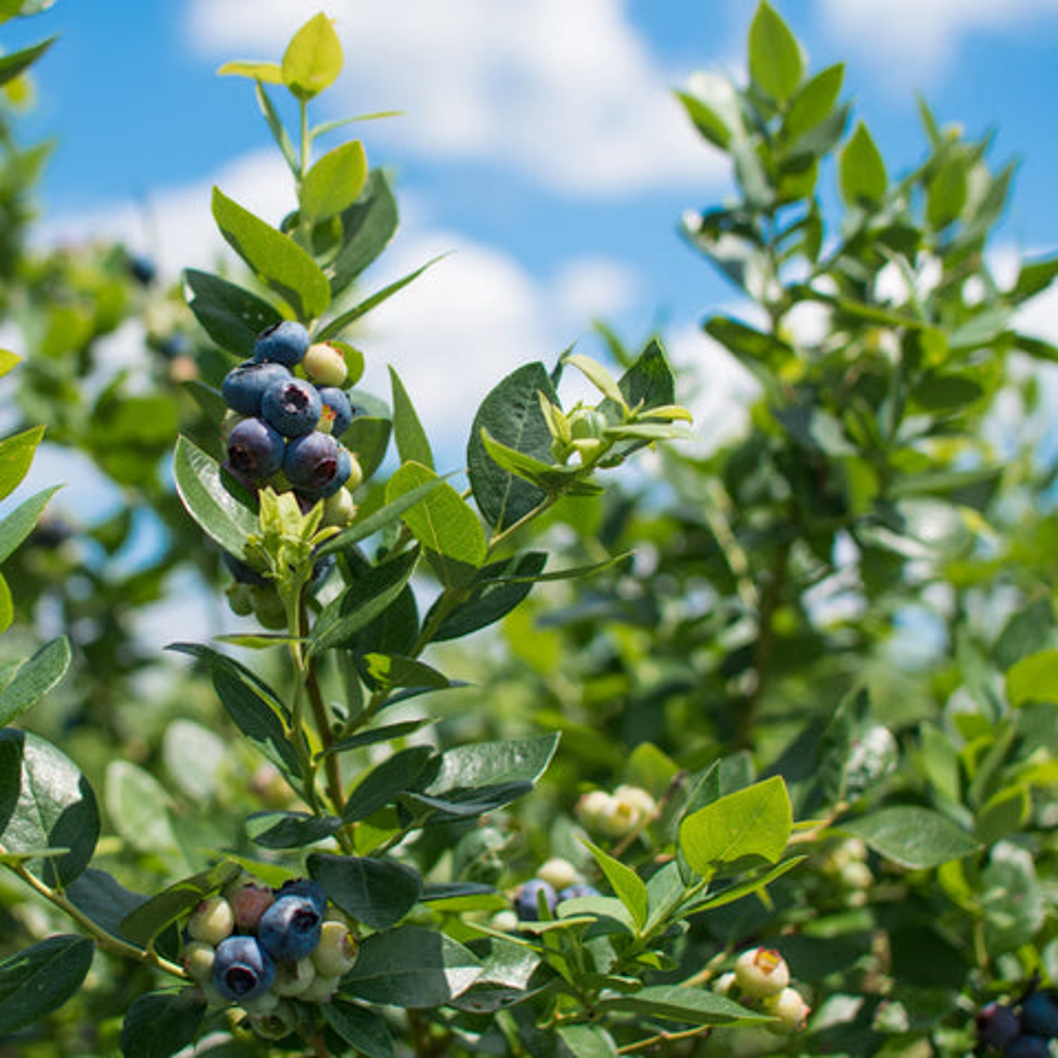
Camera-to-blueberry at <250, 384> range? Say it as you would aloud.

forty-two centimetres

From where this photo was taken, how far away is the green leaf at <684, 1006>? Say it as you would aloud.

forty-three centimetres

How far off is the cluster of blueberries at <289, 413> from whoever took this picture? Say it as you would aloud.

forty-one centimetres

Say the depth of pixel <351, 256>. Say it as you would aloud.

forty-nine centimetres

how far away is pixel <635, 909> from the camera in this shot
Say it as you would aloud.

forty-four centimetres

Length of the straight line joining the green leaf at <684, 1006> and the cluster of blueberries at <289, 413>? Say it as you would aloud.

seventeen centimetres

